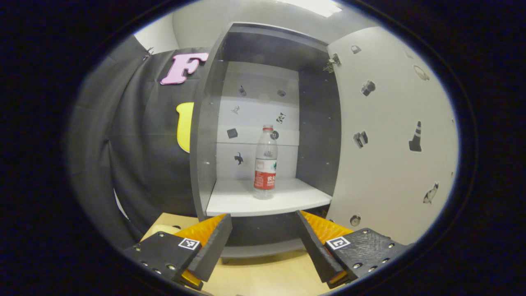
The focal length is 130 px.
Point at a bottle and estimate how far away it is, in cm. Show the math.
Position in the image: (267, 146)
Edge pixels: (255, 161), (276, 162)
Apparent size = √((276 - 255)² + (162 - 161)²) = 21 px
Physical size ≈ 5.7 cm
Distance from the camera = focal length × physical size / apparent size = 130 × 5.7 / 21 = 35.3 cm
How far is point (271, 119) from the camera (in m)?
0.567
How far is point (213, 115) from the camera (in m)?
0.366
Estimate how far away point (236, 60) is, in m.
0.485
